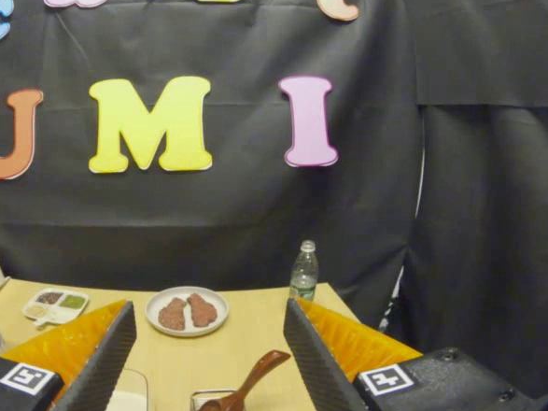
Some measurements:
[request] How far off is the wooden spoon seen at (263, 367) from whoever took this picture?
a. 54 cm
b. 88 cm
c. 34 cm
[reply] c
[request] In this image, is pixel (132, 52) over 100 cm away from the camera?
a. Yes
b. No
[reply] b
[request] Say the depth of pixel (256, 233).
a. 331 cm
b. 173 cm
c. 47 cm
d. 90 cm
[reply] d
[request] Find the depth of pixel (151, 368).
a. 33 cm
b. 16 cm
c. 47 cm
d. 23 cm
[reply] c
